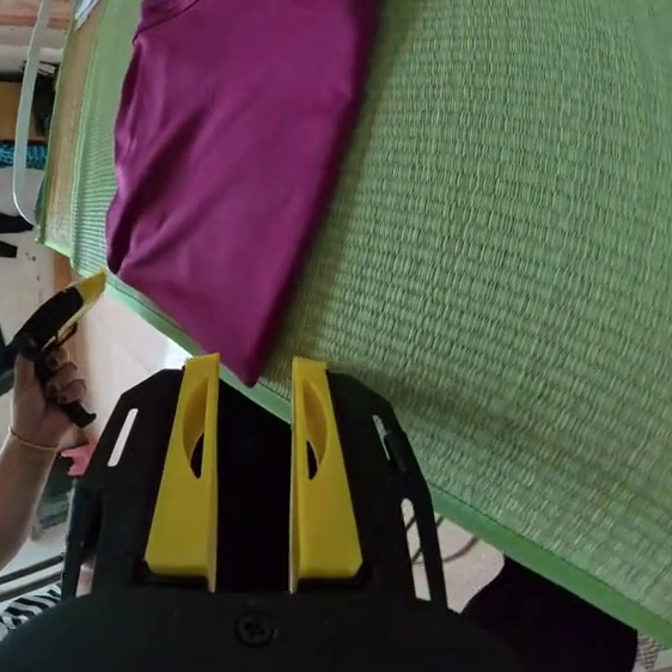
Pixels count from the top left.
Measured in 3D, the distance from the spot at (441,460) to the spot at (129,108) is 0.534 m.
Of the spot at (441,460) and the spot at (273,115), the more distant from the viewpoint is the spot at (273,115).
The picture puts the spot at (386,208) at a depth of 0.225 m.
